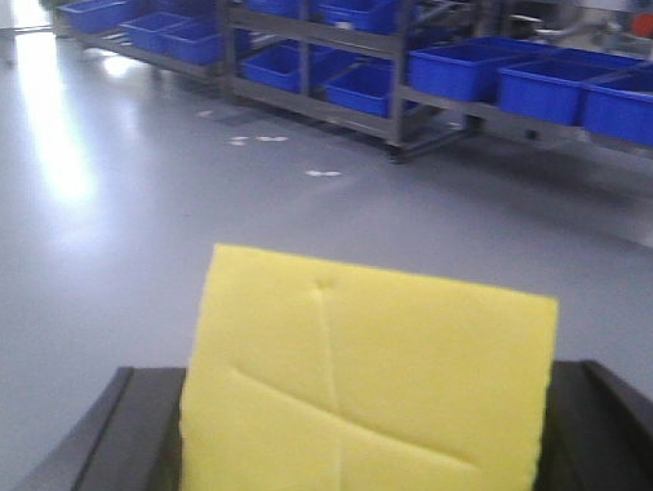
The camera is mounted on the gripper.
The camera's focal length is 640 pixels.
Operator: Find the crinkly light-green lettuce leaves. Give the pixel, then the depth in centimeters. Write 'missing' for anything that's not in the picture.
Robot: missing
